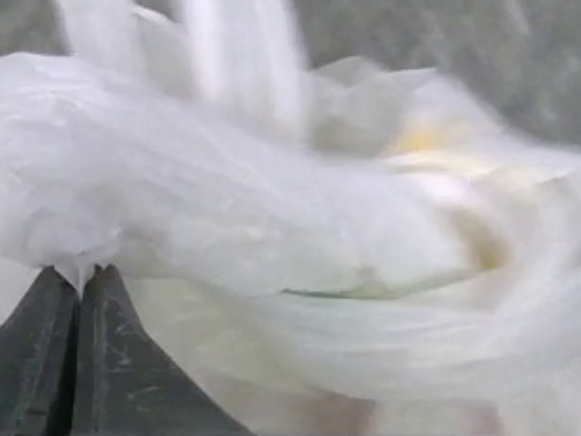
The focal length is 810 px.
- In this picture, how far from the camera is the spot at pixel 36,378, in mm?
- 87 millimeters
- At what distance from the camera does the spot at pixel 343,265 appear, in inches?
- 5.9 inches
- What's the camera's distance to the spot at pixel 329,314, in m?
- 0.153 meters
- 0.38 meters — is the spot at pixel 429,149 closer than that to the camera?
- yes
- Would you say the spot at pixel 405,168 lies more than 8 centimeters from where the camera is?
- yes
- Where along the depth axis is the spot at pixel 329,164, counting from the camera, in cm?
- 15.0 centimeters
